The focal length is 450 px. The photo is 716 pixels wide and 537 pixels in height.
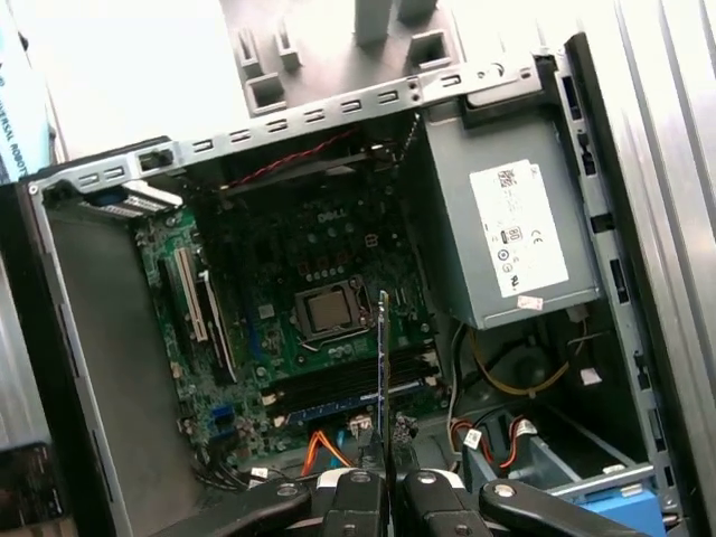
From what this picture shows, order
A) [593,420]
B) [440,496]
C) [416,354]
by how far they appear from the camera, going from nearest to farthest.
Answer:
[440,496]
[593,420]
[416,354]

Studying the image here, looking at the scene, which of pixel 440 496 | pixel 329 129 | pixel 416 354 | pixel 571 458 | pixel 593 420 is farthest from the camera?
pixel 416 354

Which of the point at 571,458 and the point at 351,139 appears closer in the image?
the point at 351,139

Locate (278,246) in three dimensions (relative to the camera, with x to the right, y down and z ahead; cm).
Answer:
(-7.2, -2.6, 41.0)

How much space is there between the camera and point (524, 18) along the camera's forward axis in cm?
42.3

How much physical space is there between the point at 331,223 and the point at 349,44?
17.1cm

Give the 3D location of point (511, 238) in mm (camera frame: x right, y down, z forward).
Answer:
(94, -22, 269)

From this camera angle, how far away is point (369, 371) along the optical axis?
40.7cm

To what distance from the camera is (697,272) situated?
425mm

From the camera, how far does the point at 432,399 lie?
16.23 inches

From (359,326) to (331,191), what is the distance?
0.413ft

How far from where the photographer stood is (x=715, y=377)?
16.79 inches

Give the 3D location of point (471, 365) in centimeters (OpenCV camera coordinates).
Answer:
(11.0, 8.6, 42.2)

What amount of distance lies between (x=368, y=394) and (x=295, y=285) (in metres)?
0.12

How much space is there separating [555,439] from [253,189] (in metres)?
0.29

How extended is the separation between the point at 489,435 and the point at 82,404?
0.34 metres

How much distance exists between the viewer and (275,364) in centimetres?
41.0

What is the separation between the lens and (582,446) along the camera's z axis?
31.8cm

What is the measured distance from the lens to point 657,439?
263 millimetres

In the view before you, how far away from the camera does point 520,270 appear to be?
27.0 centimetres

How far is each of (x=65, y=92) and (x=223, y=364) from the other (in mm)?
311

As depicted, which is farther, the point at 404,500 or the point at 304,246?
the point at 304,246

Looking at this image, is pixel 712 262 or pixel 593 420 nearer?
pixel 593 420
